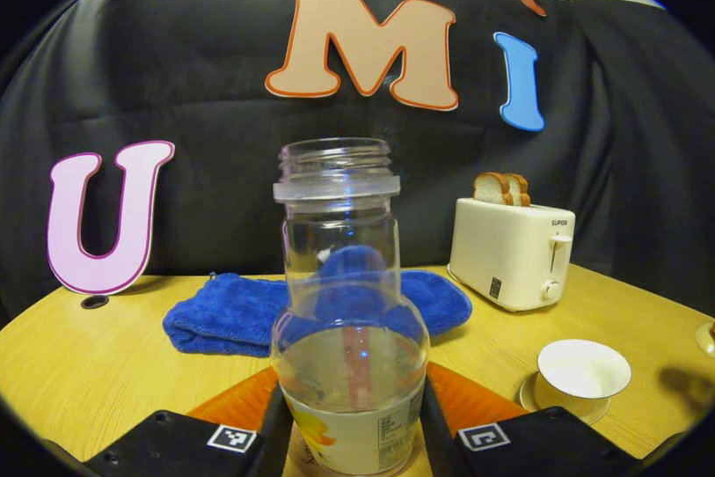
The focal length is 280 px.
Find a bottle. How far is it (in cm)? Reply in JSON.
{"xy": [349, 330], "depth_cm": 8.3}
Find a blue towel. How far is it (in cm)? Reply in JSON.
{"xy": [235, 321], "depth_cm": 26.1}
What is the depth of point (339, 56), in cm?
38.8
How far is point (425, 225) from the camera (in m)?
0.53
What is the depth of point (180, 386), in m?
0.18
